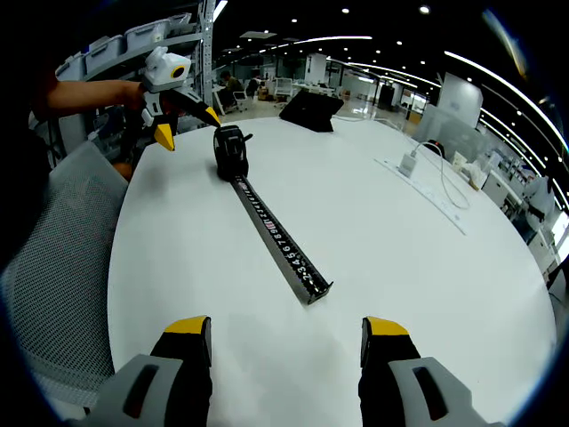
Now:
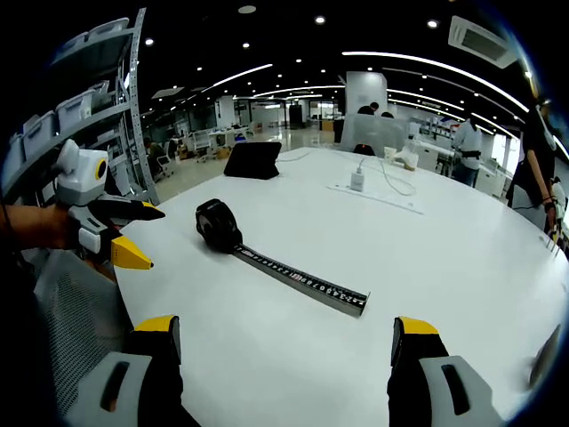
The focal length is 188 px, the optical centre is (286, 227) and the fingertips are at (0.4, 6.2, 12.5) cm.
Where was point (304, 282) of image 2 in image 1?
[273, 233]
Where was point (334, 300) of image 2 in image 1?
[290, 269]
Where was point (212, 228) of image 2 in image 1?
[219, 150]
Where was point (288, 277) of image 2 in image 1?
[262, 221]
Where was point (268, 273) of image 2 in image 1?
[247, 210]
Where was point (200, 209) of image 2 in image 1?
[217, 130]
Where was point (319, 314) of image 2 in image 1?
[270, 278]
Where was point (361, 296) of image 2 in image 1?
[322, 281]
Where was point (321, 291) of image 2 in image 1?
[283, 251]
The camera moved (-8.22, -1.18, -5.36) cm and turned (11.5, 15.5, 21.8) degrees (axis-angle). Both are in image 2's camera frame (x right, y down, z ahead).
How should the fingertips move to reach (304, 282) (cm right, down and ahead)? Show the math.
Same point in image 1: (273, 233)
Lens distortion: small
With the camera's turn undone = (273, 233) rotated by (-11.5, -15.5, -21.8) degrees = (231, 287)
Parallax in x = 231 − 304 = -73 px
Pixels from centre = 231 − 286 = -55 px
Depth = (focal length × move right − pixels from centre × move ahead) / parallax = (188 × (-8.22) − (-55) × (-5.36)) / (-73) = (-1545.36 − 294.8) / (-73) = -1840.16 / (-73) = 25.2 cm
Right of the camera ≈ 2.4 cm
Down from the camera ≈ 7.6 cm
From the fingertips = (right, down, depth) − fingertips = (2.4, 7.6, 25.2) − (0.4, 6.2, 12.5) = (2.0, 1.4, 12.7) cm
If I closed now, would that point be between the fingertips? no
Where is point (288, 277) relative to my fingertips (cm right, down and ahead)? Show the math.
Same point in image 1: (262, 221)
Lens distortion: small
With the camera's turn undone = (262, 221) rotated by (-11.5, -15.5, -21.8) degrees = (214, 280)
Parallax in x = 214 − 288 = -74 px
Pixels from centre = 214 − 286 = -72 px
Depth = (focal length × move right − pixels from centre × move ahead) / parallax = (188 × (-8.22) − (-72) × (-5.36)) / (-74) = (-1545.36 − 385.92) / (-74) = -1931.28 / (-74) = 26.1 cm
Right of the camera ≈ 0.2 cm
Down from the camera ≈ 7.1 cm
From the fingertips = (right, down, depth) − fingertips = (0.2, 7.1, 26.1) − (0.4, 6.2, 12.5) = (-0.2, 0.9, 13.6) cm
If I closed now, would that point be between the fingertips? no
